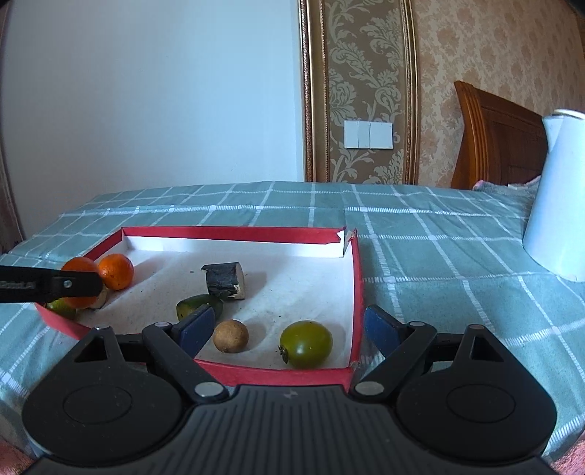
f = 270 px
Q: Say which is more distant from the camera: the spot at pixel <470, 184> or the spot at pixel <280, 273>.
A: the spot at pixel <470, 184>
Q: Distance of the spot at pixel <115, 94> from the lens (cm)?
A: 68.1 cm
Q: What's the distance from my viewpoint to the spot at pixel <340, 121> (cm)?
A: 77.0 cm
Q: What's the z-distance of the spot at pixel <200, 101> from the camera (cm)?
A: 75.6 cm
